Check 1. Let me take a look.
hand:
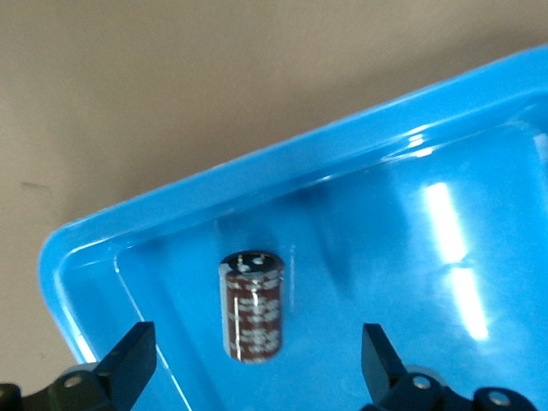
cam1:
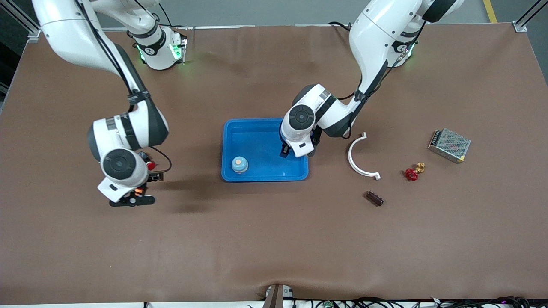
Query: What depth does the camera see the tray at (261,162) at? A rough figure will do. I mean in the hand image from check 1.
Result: approx. 13 cm
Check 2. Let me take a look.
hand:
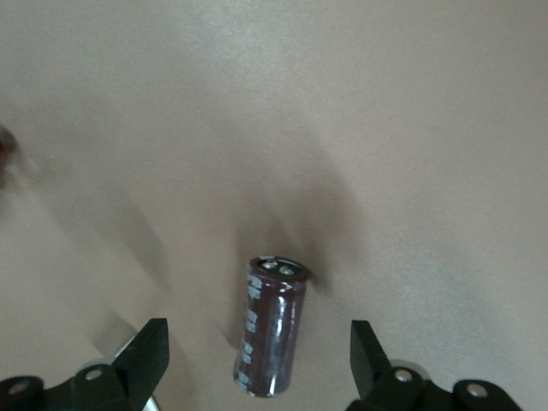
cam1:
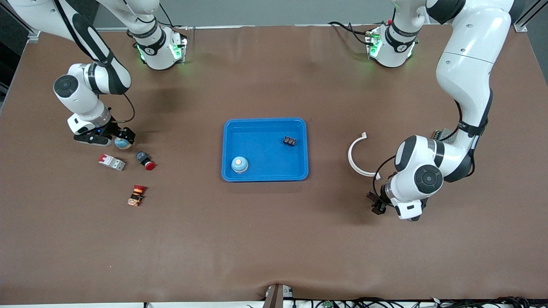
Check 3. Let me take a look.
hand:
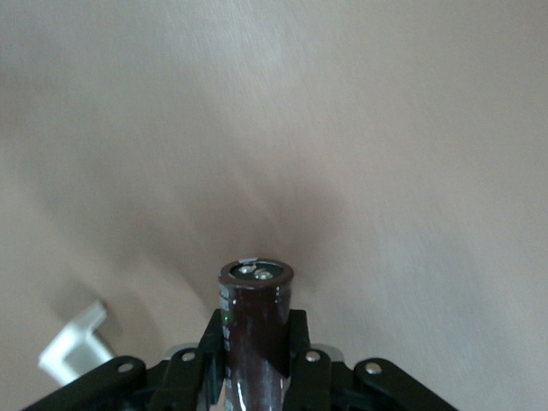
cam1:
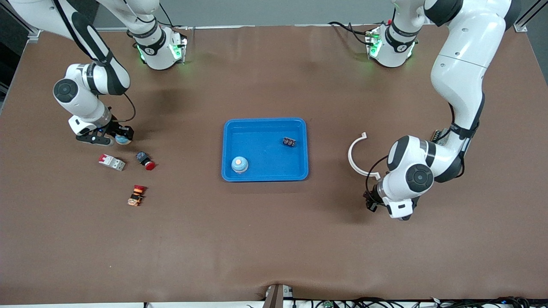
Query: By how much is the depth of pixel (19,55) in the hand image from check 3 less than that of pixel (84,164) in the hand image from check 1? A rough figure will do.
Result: 3 cm
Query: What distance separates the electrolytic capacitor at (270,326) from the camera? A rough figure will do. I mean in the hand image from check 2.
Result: approx. 16 cm
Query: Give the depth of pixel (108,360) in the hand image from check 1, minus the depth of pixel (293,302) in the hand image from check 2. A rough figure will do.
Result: -4 cm
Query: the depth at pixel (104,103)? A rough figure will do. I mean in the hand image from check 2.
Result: approx. 17 cm
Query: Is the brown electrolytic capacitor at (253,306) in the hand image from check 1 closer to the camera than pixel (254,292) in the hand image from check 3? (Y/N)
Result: N
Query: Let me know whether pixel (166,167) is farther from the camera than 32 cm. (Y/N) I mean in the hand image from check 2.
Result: N
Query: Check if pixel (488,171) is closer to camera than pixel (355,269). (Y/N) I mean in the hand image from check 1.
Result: Y
